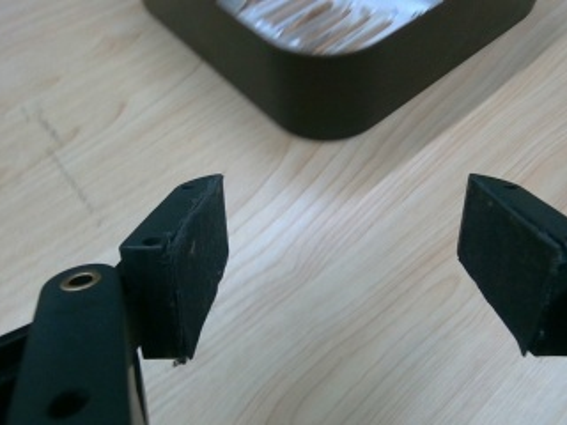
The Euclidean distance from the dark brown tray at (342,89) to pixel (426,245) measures 4 in.
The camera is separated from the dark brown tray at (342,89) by 8 in.
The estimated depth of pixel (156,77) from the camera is 11 in.
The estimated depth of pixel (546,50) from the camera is 10 in.
